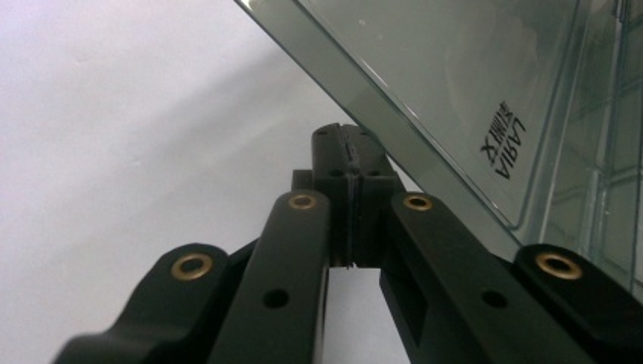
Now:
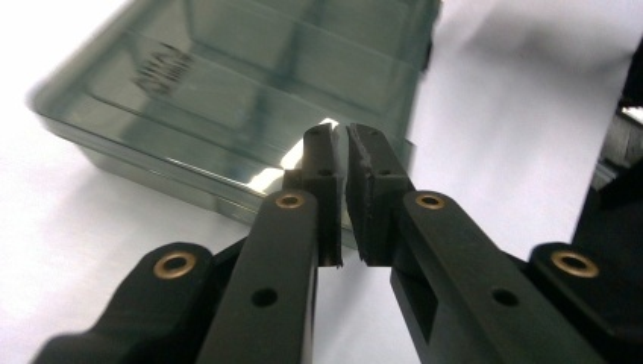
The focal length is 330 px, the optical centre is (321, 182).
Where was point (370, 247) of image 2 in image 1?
on the gripper
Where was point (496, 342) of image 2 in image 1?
on the gripper
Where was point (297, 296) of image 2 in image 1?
on the gripper
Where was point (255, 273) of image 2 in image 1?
on the gripper
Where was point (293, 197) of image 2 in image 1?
on the gripper
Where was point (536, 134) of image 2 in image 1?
out of view
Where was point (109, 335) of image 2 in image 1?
on the gripper
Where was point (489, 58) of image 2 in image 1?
out of view
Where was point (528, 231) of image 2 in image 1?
out of view
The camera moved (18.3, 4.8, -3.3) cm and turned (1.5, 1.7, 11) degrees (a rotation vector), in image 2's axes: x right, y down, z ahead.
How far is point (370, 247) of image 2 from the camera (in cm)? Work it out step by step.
Match in image 1: it moves with the camera, so can't triangulate
Estimated depth ~ 9.1 cm
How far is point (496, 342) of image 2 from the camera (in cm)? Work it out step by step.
Match in image 1: it moves with the camera, so can't triangulate
Estimated depth ~ 4.5 cm
